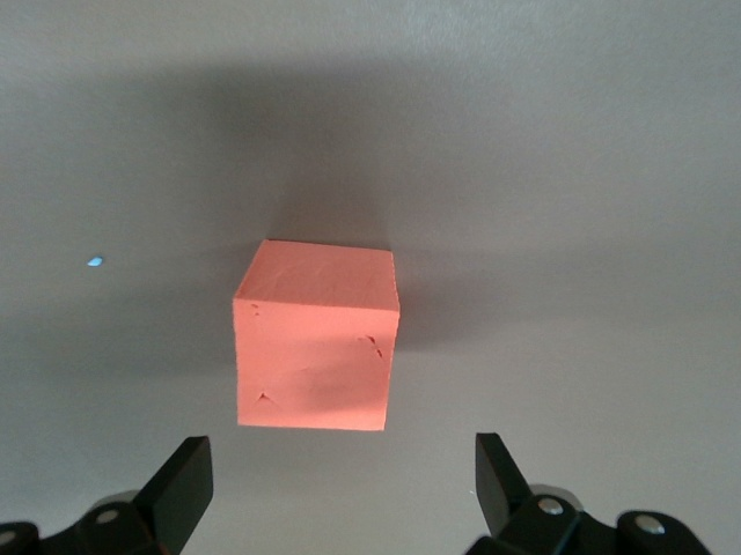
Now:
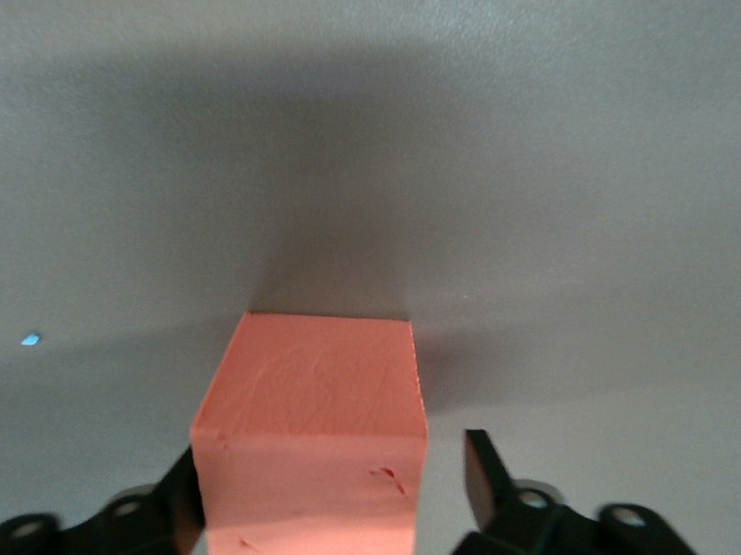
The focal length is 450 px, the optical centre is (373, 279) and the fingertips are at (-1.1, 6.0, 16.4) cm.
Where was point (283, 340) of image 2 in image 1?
[295, 256]
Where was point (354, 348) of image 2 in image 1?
[349, 266]
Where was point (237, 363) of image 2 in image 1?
[262, 269]
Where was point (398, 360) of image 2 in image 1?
[381, 271]
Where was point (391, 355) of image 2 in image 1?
[376, 269]
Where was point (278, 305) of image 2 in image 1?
[290, 235]
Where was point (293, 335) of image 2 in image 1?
[302, 254]
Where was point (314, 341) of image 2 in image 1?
[318, 258]
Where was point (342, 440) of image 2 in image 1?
[340, 312]
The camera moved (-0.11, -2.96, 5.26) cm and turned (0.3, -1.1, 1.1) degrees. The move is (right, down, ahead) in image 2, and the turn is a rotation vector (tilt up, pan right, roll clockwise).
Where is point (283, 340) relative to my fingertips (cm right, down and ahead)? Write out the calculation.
Match in image 1: (295, 256)
Lens distortion: small
Without the rotation = (295, 256) rotated by (-0.3, 1.1, -1.1) degrees = (303, 260)
Disparity in y = 260 - 340 = -80 px
Pixels from centre = 260 - 279 = -19 px
Depth = (focal length · move down - pixels from centre · move ahead) / disparity = (450 · (-2.96) - (-19) · 5.26) / (-80) = (-1332 - (-99.94)) / (-80) = -1232.06 / (-80) = 15.4 cm
Right of the camera = (x - centre x) · depth / focal length = (283 - 373) · 15.4 / 450 = -3.1 cm
Down from the camera = (y - centre y) · depth / focal length = (340 - 279) · 15.4 / 450 = 2.1 cm
Offset = (right, down, depth) - fingertips = (-3.1, 2.1, 15.4) - (-1.1, 6.0, 16.4) = (-2.0, -3.9, -1.0) cm
Between the fingers? no
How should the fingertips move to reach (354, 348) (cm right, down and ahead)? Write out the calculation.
Match in image 1: (349, 266)
Lens distortion: small
Without the rotation = (349, 266) rotated by (-0.3, 1.1, -1.1) degrees = (357, 269)
Disparity in y = 269 - 348 = -79 px
Pixels from centre = 269 - 279 = -10 px
Depth = (focal length · move down - pixels from centre · move ahead) / disparity = (450 · (-2.96) - (-10) · 5.26) / (-79) = (-1332 - (-52.6)) / (-79) = -1279.4 / (-79) = 16.2 cm
Right of the camera = (x - centre x) · depth / focal length = (354 - 373) · 16.2 / 450 = -0.7 cm
Down from the camera = (y - centre y) · depth / focal length = (348 - 279) · 16.2 / 450 = 2.5 cm
Offset = (right, down, depth) - fingertips = (-0.7, 2.5, 16.2) - (-1.1, 6.0, 16.4) = (0.4, -3.5, -0.2) cm
Between the fingers? no
